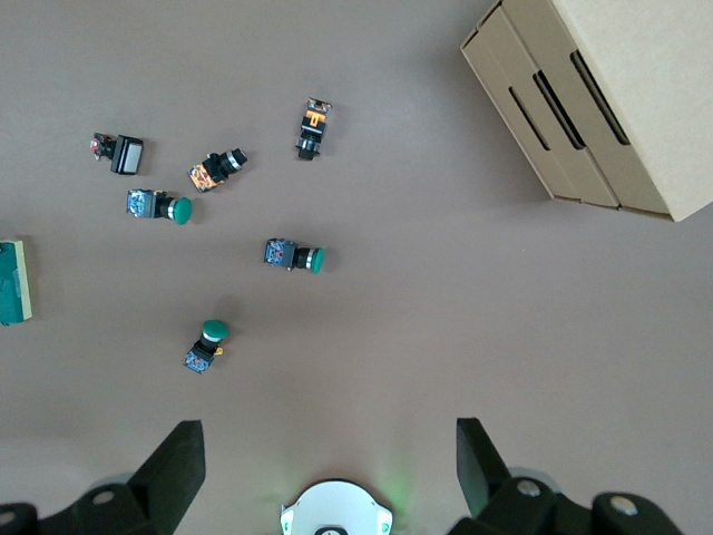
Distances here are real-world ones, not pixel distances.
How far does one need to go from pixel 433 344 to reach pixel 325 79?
410 millimetres

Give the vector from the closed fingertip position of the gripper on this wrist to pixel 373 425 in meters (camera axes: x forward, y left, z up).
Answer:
(0.529, -0.034, -0.191)

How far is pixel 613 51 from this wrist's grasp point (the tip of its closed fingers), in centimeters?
34.9

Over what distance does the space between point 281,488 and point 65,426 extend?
0.370m

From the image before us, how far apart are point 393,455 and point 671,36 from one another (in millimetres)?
641

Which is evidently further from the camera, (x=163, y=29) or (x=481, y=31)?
(x=163, y=29)

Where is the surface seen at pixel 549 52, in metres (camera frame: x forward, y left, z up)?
(0.373, -0.166, 0.189)

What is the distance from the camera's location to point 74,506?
10.2 cm

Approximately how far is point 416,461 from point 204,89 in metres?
0.649

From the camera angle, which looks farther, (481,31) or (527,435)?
(527,435)

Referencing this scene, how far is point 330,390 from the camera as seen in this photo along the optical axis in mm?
680

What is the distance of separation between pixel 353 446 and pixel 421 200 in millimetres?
410

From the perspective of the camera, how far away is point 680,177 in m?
0.350

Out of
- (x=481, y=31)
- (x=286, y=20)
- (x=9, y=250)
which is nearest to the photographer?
(x=481, y=31)

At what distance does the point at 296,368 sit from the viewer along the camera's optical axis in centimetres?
67.1

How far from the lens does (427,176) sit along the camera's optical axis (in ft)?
1.966

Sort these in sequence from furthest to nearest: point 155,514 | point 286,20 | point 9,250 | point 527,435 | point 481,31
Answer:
point 527,435
point 9,250
point 286,20
point 481,31
point 155,514

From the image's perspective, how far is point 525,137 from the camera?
55.7cm

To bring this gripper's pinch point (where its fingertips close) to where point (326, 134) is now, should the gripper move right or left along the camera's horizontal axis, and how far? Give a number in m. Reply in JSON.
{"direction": "left", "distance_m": 0.033}

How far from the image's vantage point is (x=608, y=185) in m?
0.431

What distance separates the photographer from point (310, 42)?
1.839ft

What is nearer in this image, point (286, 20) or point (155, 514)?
point (155, 514)

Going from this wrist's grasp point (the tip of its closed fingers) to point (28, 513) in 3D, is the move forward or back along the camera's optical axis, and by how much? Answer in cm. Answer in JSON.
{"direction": "back", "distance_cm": 6.6}

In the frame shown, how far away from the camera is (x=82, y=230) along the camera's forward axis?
62.4 cm

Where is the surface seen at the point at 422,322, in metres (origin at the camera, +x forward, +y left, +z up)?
(0.651, -0.096, -0.080)

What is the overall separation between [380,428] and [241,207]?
0.408 meters

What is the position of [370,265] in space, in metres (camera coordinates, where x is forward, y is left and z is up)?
(0.631, -0.016, 0.005)
